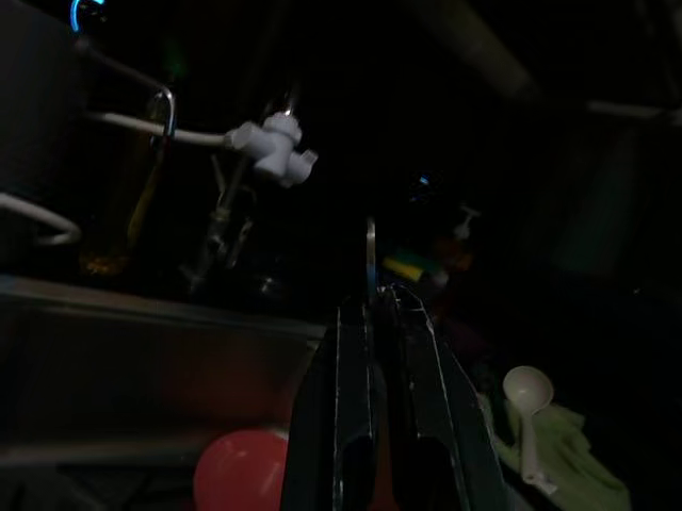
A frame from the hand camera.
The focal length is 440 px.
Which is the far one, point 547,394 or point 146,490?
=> That would be point 547,394.
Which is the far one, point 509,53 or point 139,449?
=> That would be point 509,53.
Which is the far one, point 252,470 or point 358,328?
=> That would be point 252,470.
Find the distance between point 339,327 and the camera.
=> I'd estimate 8.7 cm.
